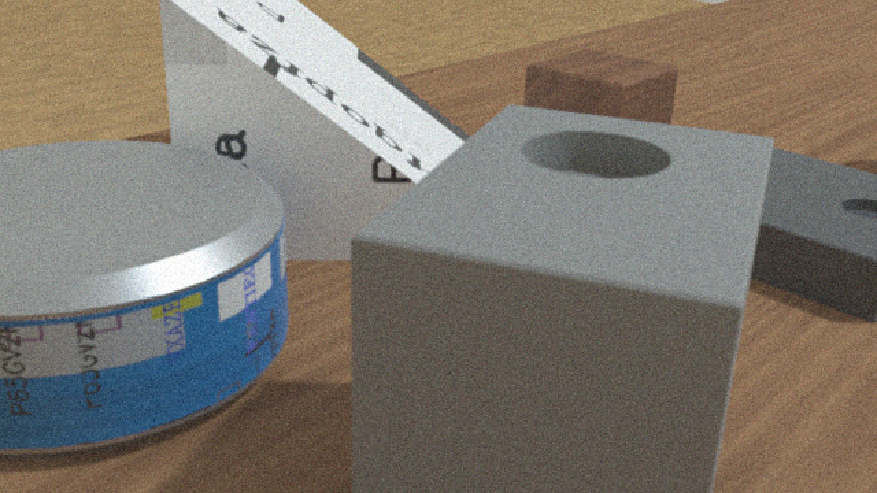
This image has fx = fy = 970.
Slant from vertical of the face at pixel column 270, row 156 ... 0 degrees
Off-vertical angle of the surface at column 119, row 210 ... 90 degrees
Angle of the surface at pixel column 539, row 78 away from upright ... 0 degrees
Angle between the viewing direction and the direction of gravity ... 66 degrees
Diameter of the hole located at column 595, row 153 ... 1 inch
